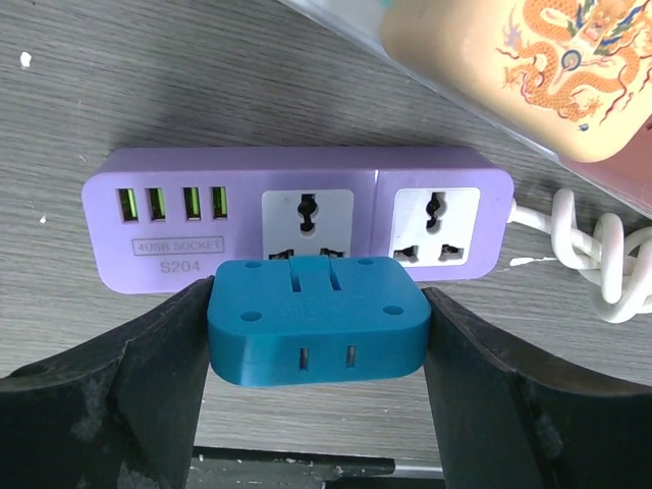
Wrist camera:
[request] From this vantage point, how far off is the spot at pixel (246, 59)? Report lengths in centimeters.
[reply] 16.5 cm
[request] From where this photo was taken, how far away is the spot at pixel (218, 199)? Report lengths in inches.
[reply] 6.3 in
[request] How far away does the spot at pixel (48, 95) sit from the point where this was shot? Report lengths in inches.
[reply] 6.4 in
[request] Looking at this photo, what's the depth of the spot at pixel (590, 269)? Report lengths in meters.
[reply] 0.200 m
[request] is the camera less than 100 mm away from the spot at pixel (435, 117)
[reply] no
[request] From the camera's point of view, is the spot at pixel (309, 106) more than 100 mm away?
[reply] yes
